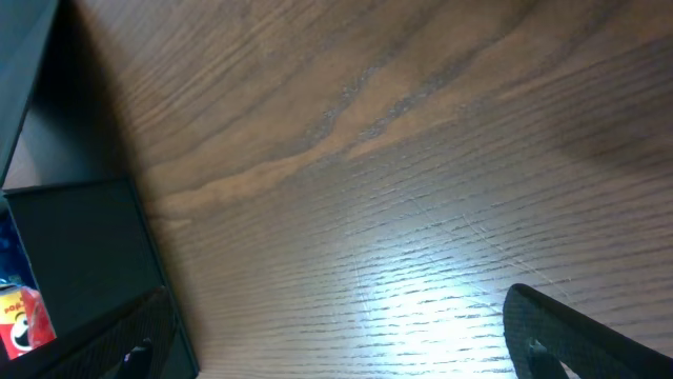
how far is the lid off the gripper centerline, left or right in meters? left by 0.277
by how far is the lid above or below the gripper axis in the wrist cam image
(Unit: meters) up by 0.080
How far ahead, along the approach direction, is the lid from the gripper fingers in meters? 0.270
